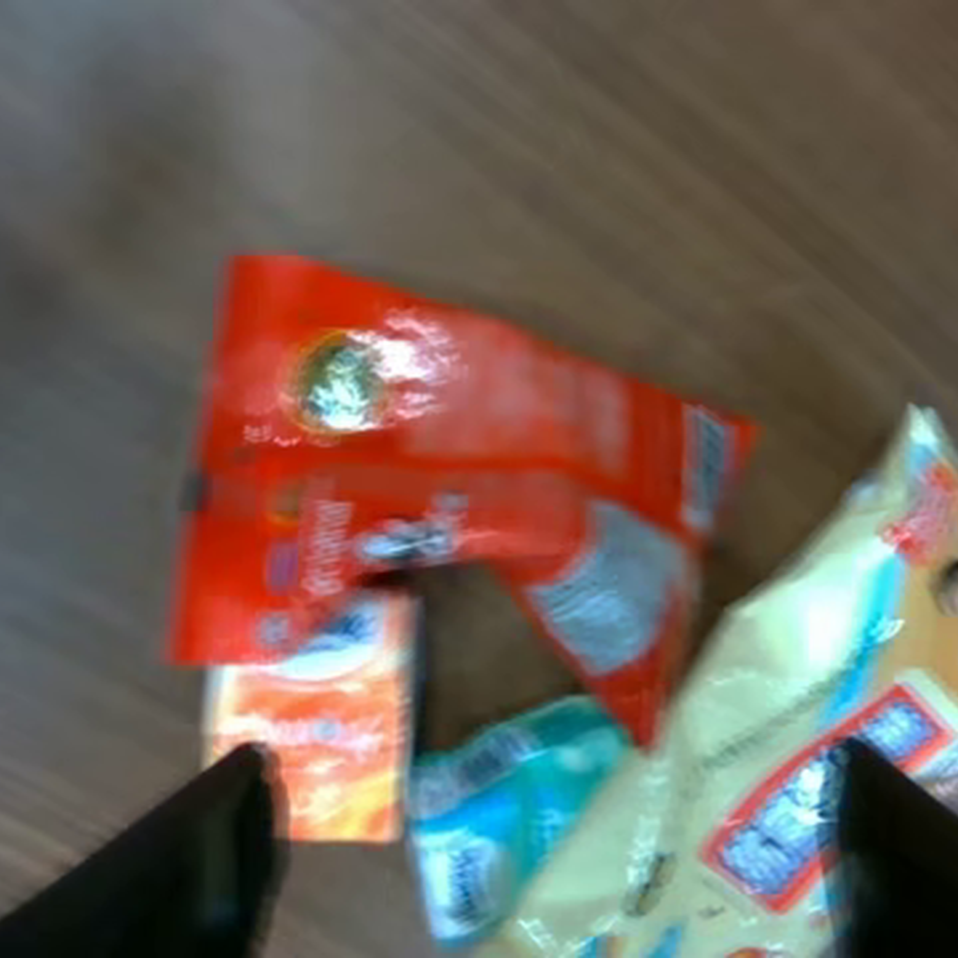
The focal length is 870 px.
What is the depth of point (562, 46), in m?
0.257
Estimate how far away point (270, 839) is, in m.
0.092
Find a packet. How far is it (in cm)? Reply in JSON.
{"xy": [320, 706], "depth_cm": 23.7}
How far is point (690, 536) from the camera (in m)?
0.239
